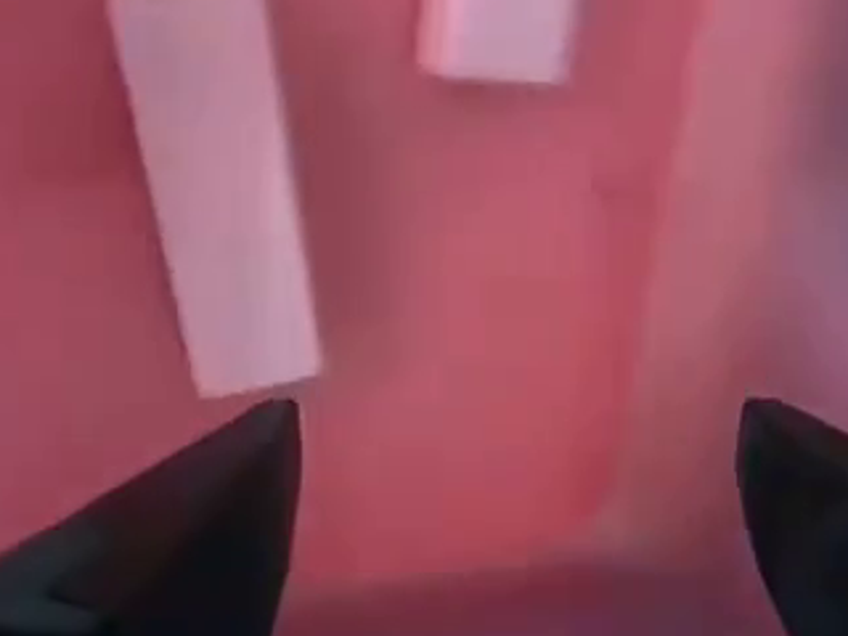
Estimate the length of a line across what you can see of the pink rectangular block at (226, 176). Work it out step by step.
True size: about 2.4 cm
Edges: (149, 190), (290, 165)
Apparent size = sqrt((290 - 149)^2 + (190 - 165)^2) = 143 px
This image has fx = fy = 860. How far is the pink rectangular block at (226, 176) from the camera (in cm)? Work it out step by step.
Depth = focal length * true size / apparent size = 860 * 2.4 / 143 = 14.4 cm
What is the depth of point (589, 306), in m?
0.21
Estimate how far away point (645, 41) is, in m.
0.19
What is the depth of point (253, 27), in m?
0.15
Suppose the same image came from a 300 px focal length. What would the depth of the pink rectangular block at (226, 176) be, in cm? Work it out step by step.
Depth = focal length * true size / apparent size = 300 * 2.4 / 143 = 5.0 cm
